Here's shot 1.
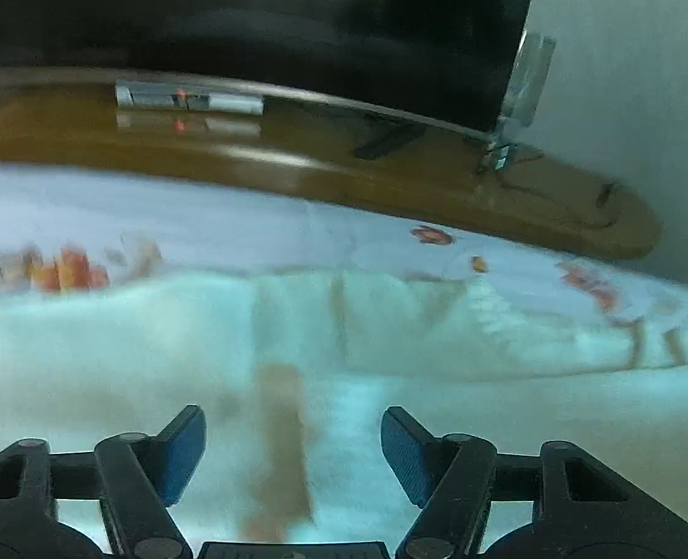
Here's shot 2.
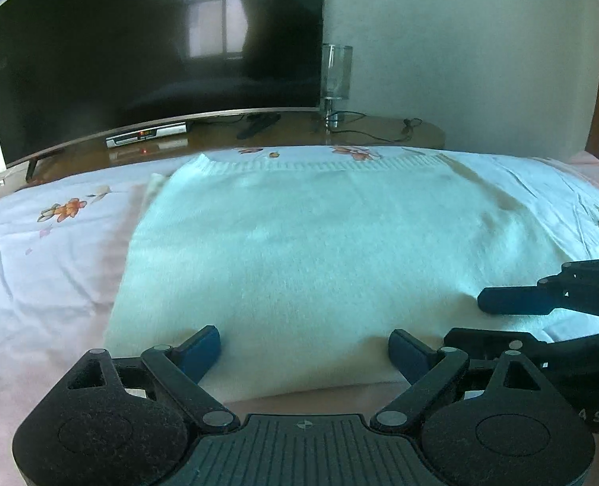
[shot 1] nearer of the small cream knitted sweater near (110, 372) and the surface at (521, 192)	the small cream knitted sweater near (110, 372)
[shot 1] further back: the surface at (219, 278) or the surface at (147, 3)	the surface at (147, 3)
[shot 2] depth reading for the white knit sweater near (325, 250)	199 millimeters
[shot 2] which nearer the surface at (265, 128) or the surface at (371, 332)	the surface at (371, 332)
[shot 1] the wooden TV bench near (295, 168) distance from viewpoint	645 millimeters
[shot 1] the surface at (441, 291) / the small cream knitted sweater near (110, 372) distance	185 millimeters
